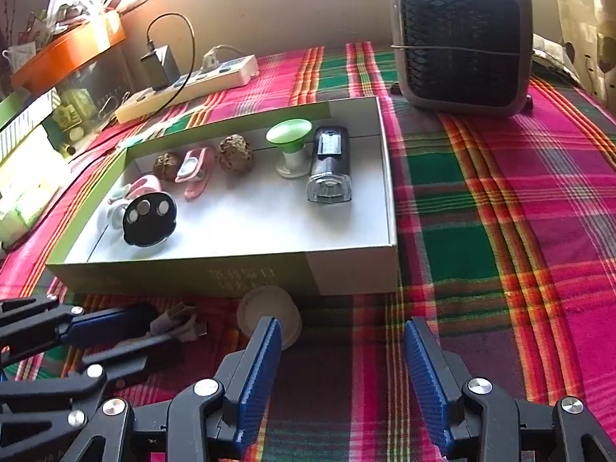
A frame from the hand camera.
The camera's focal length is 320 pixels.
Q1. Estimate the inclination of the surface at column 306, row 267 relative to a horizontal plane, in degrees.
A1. 89°

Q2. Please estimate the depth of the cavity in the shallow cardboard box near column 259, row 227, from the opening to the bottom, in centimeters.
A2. 3.5 centimeters

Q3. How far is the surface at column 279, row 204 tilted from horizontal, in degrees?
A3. 1°

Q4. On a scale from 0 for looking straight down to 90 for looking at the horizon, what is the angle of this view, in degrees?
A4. 45°

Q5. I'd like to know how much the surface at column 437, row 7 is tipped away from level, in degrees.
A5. 85°

